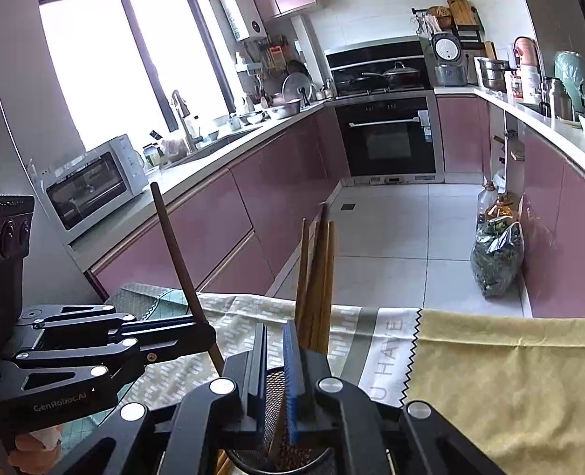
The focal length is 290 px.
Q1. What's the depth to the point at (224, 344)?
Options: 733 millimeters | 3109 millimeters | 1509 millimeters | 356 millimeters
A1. 356 millimeters

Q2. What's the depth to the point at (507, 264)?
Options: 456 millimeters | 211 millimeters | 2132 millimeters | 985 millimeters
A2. 985 millimeters

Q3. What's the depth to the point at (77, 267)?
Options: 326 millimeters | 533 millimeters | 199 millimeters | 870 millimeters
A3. 533 millimeters

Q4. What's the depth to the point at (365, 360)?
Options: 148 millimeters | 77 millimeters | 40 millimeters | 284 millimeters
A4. 284 millimeters

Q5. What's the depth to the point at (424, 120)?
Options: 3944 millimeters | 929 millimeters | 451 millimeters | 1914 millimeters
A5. 1914 millimeters

